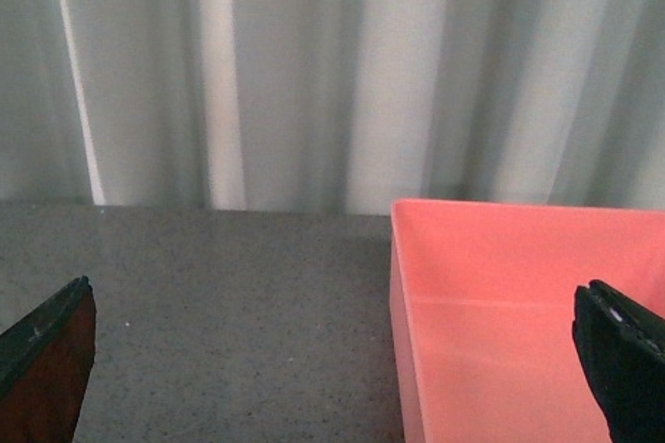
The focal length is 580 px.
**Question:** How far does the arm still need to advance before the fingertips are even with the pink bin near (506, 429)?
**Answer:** 19.2 cm

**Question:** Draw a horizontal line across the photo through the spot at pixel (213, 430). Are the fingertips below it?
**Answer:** No

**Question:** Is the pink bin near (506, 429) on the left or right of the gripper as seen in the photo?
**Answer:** Right

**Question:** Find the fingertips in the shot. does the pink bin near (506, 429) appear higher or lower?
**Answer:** Lower

